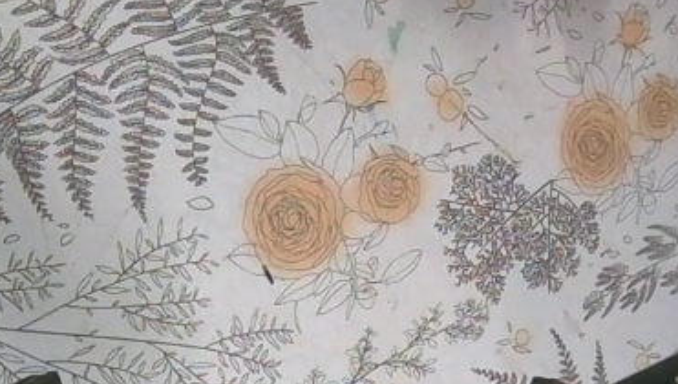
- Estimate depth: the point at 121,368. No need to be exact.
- About 10 in
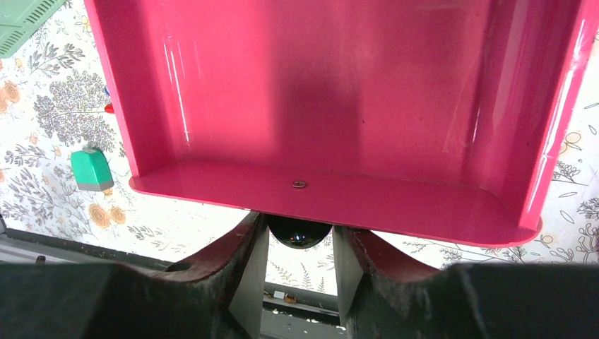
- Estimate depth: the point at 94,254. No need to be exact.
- About 19 in
